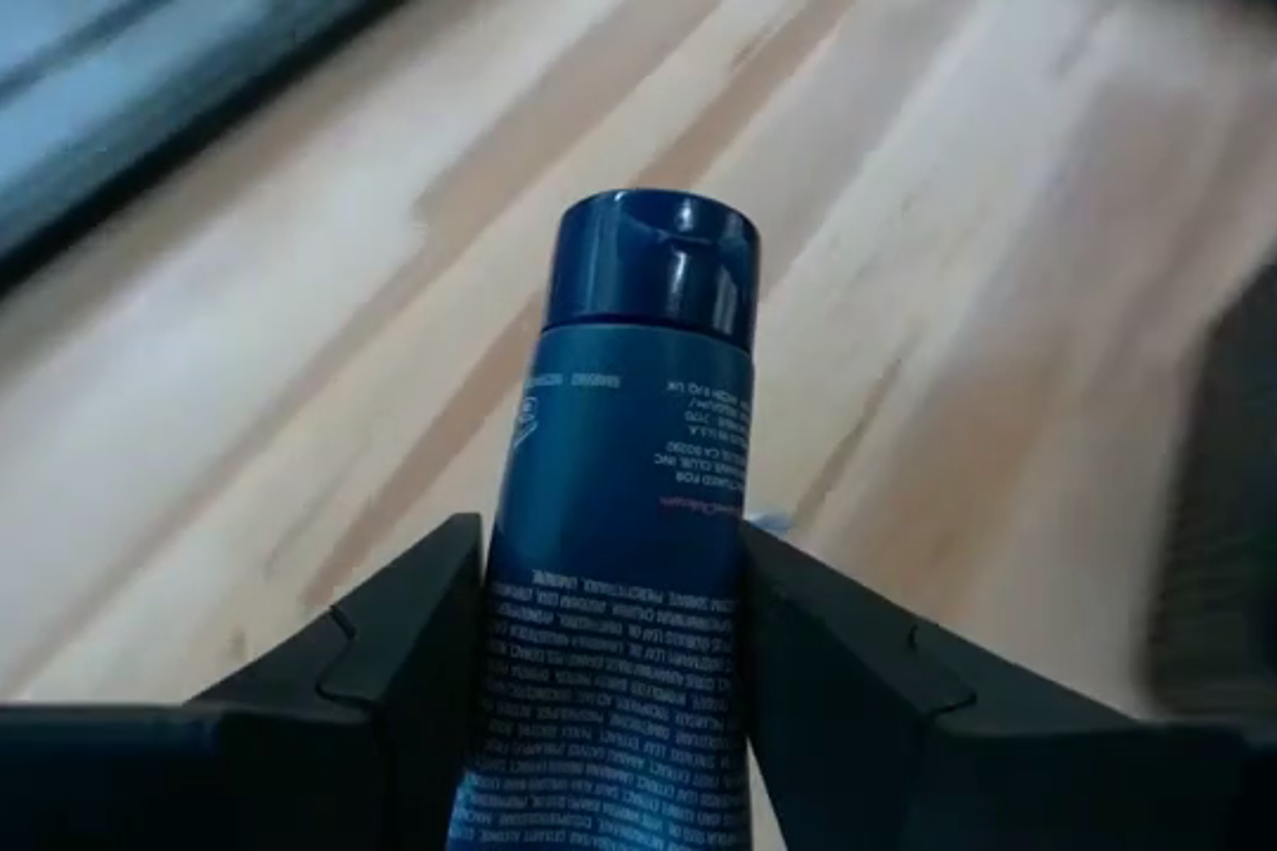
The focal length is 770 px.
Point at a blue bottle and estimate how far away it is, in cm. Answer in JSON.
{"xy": [608, 767], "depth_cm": 8.4}
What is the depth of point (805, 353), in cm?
23.8
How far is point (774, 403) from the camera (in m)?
0.229
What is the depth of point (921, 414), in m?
0.230
